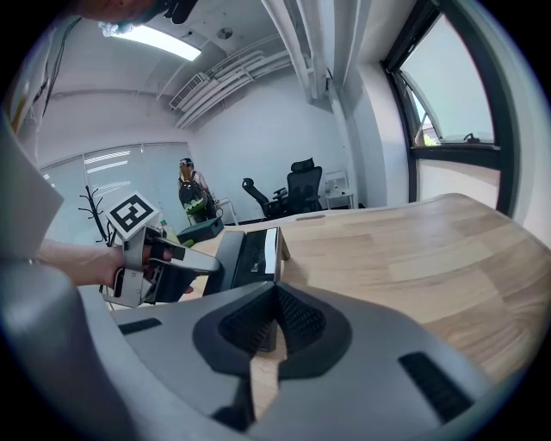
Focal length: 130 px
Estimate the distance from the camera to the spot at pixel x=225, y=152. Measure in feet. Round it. 8
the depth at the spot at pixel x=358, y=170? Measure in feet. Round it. 5
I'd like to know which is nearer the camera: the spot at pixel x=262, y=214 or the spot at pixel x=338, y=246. spot at pixel x=338, y=246
